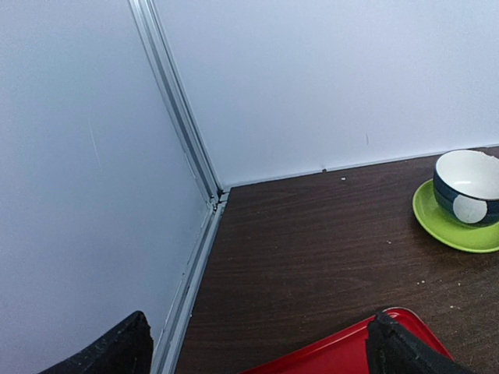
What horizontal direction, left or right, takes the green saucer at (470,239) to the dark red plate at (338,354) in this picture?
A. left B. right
A. left
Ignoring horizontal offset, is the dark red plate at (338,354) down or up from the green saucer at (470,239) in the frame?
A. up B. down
B. down
